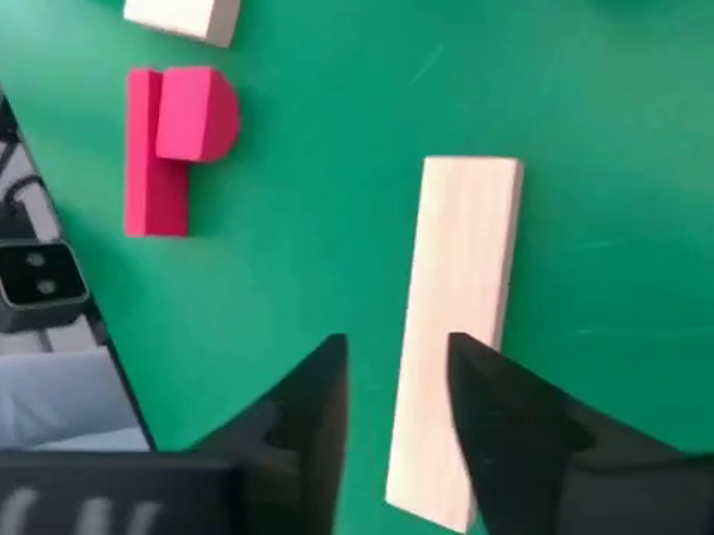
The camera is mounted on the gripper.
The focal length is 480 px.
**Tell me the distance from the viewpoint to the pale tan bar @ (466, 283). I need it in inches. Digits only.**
6.3

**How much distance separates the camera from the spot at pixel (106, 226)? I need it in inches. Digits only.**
10.8

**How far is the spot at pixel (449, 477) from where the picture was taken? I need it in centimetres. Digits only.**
16.8

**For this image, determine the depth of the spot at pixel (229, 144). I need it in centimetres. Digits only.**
21.5

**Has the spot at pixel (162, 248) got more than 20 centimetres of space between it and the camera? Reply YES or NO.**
YES.

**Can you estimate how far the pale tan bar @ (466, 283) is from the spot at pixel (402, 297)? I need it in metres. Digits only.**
0.031

